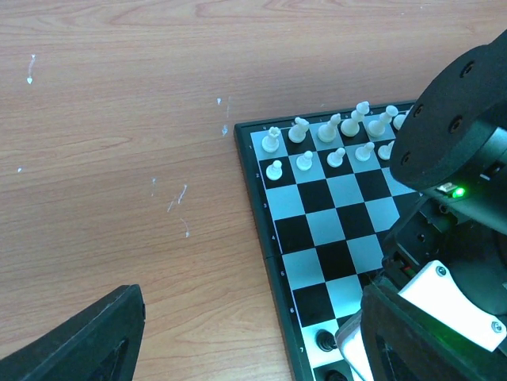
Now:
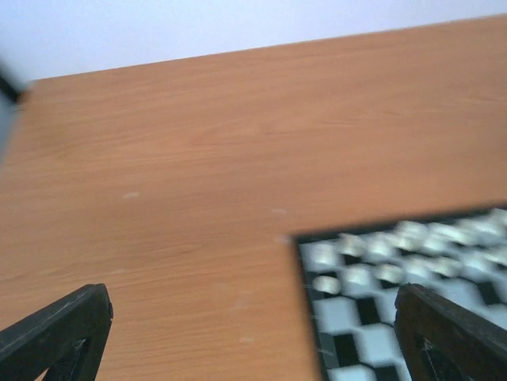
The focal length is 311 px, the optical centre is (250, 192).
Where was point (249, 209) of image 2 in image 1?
[184, 99]
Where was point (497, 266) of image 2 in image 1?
hidden
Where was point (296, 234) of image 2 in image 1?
[238, 125]
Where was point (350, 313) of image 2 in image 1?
[299, 198]
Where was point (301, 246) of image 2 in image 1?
[244, 136]
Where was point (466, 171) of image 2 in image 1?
[406, 65]
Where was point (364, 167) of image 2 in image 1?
[309, 58]
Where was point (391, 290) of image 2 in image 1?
[339, 174]
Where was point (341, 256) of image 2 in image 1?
[289, 143]
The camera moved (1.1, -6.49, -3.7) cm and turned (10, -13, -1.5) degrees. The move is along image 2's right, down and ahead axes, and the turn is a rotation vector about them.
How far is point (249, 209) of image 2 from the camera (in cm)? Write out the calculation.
Match in image 1: (184, 99)
Lens distortion: small
Without the rotation = (184, 99) rotated by (-10, 13, 1.5) degrees = (258, 157)
Shift in y = 157 - 209 = -52 px
Pixels from centre = 157 - 192 = -35 px
Depth = (focal length · move down - pixels from centre · move ahead) / shift = (311 · (-6.49) - (-35) · (-3.7)) / (-52) = (-2018.39 - 129.5) / (-52) = -2147.89 / (-52) = 41.3 cm
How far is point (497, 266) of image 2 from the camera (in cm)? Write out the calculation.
Match in image 1: hidden, so can't triangulate
Estimated depth ≈ 32.9 cm
